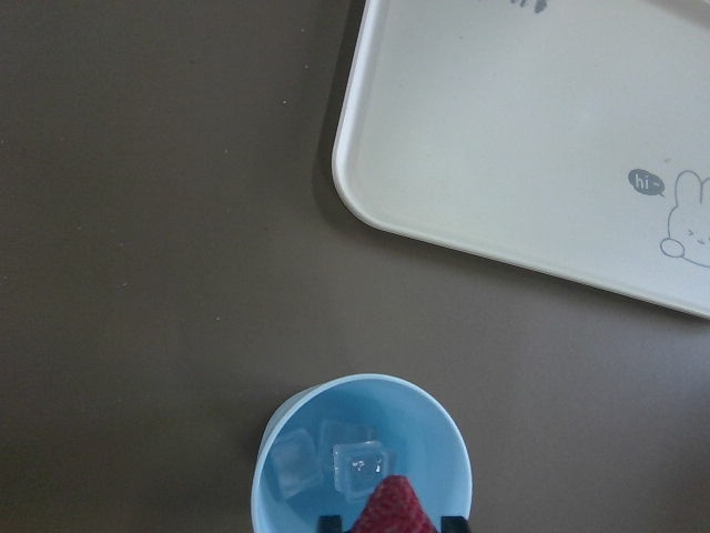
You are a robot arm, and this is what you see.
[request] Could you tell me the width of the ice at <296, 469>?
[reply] 2.0 cm
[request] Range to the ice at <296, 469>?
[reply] 24.1 cm
